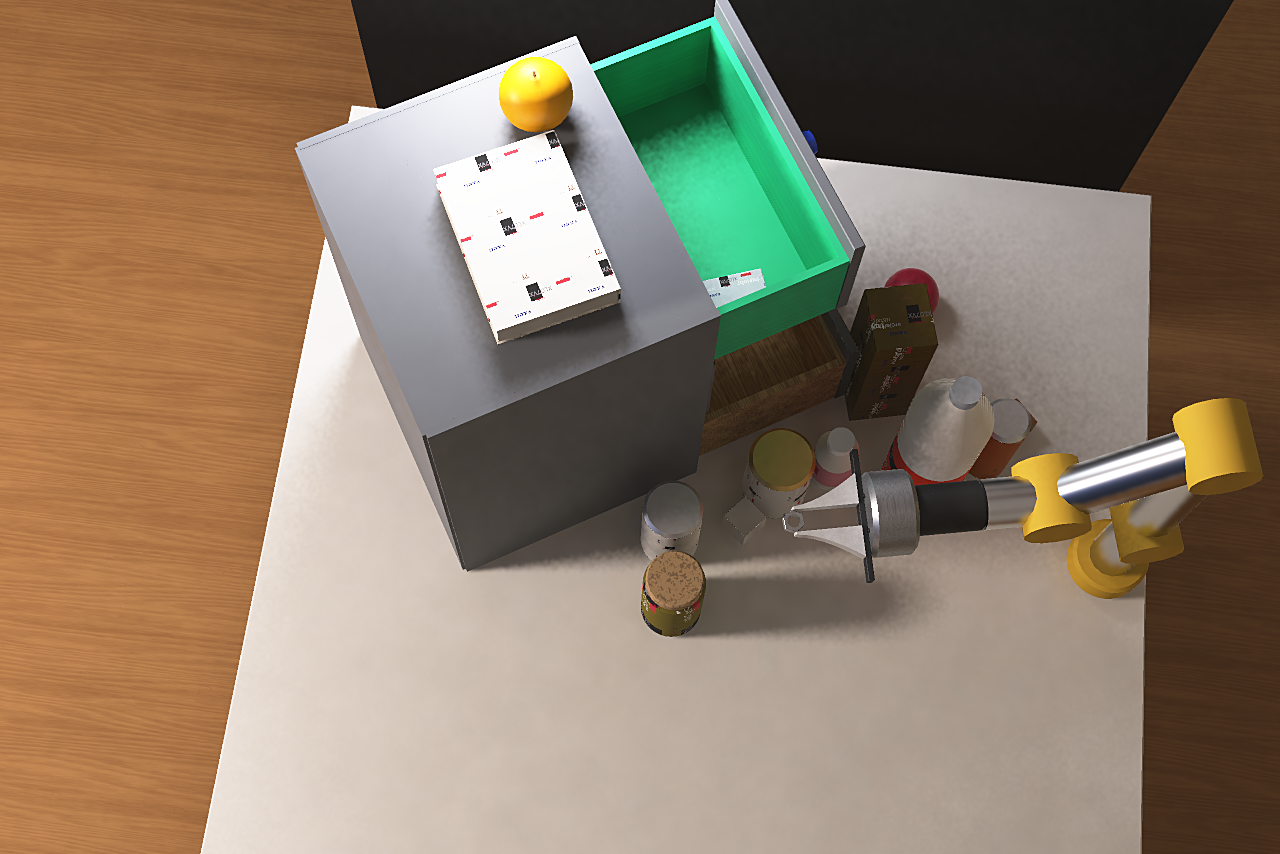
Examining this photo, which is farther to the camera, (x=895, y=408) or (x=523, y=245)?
(x=895, y=408)

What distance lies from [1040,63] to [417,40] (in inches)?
30.81

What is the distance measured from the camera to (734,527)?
191.4cm

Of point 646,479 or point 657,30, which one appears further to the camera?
point 657,30

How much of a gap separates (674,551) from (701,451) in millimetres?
190

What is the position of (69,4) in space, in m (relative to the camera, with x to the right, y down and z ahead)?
(-0.980, -0.725, 2.900)

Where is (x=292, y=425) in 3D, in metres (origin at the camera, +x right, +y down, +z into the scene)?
(-0.407, -0.002, 1.980)

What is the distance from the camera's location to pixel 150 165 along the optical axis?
2.80 metres

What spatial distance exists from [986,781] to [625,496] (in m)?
0.51

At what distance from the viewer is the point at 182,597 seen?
100.28 inches

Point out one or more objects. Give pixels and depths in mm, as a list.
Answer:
- jar (672, 593): 1783 mm

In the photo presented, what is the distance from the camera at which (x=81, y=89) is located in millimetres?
2844

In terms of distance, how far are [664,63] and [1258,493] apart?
139.4 cm

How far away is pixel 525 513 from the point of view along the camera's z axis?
1.82 m

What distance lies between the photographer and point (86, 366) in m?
2.67

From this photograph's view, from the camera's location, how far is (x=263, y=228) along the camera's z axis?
9.058ft

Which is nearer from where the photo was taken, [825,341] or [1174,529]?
[1174,529]

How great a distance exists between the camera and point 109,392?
265.8 cm
